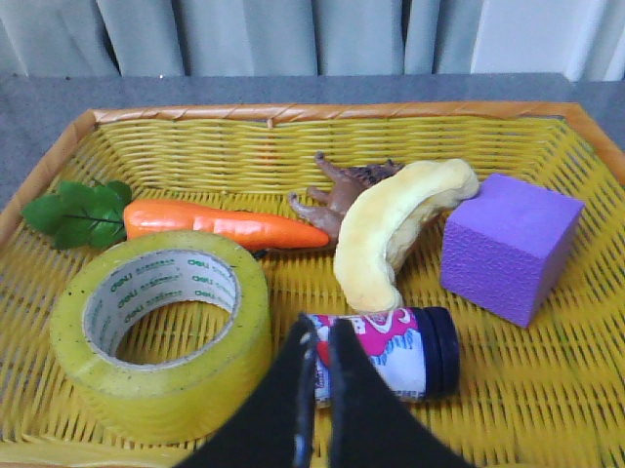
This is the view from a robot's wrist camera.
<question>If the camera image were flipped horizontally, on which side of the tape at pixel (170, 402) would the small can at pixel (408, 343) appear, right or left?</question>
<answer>left</answer>
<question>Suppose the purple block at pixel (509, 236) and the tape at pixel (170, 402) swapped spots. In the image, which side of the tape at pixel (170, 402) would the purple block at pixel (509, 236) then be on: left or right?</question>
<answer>left</answer>
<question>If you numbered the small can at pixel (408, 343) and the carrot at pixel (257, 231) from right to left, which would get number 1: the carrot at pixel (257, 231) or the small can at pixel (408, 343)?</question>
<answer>the small can</answer>
